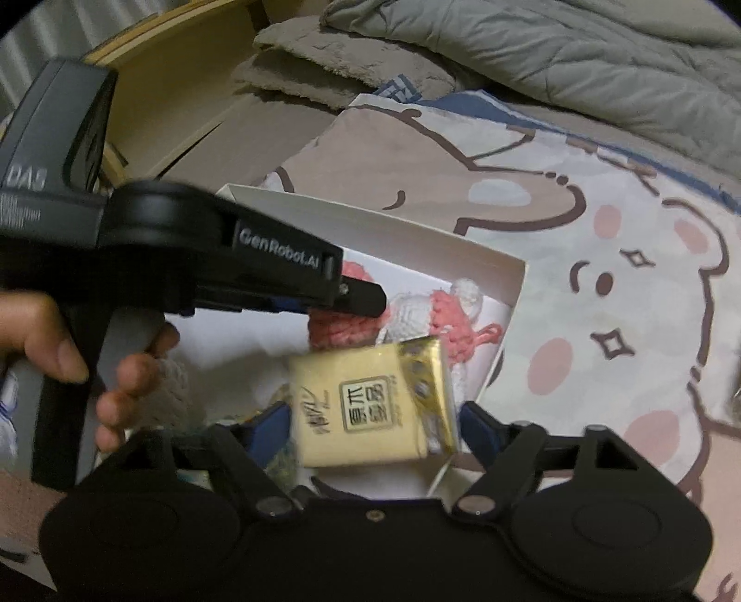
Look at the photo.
Hey, which is nearer the camera, the white box at (232, 356) or the cartoon bear blanket at (624, 335)? the cartoon bear blanket
For the yellow tissue pack at (364, 404), is its width over 0.1 meters? no
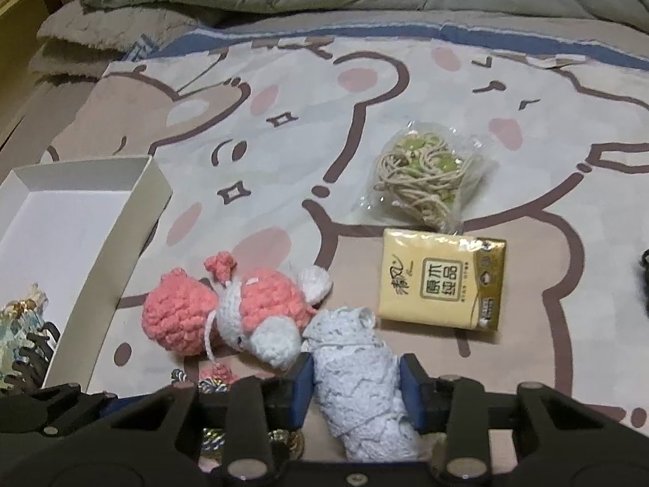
Hey, which is nearer the camera, the yellowish pack at (437, 279) or the blanket at (266, 134)? the yellowish pack
For the yellowish pack at (437, 279), is its width over 0.05 meters? yes
